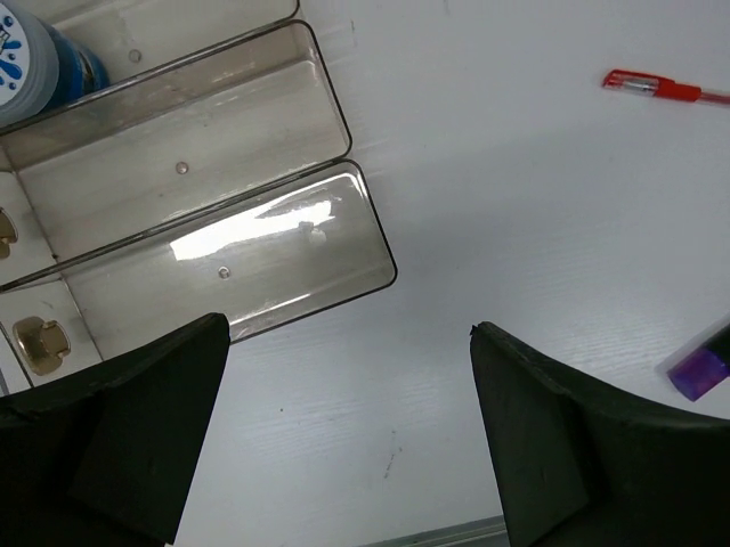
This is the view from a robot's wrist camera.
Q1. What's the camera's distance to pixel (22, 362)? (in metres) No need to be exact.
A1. 0.26 metres

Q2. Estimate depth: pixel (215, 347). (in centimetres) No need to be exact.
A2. 14 centimetres

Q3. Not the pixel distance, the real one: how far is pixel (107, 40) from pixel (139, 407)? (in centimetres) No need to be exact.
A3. 30 centimetres

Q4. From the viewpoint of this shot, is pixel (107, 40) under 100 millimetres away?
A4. No

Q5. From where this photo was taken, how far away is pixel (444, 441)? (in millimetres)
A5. 339 millimetres

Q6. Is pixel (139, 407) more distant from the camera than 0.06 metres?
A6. Yes

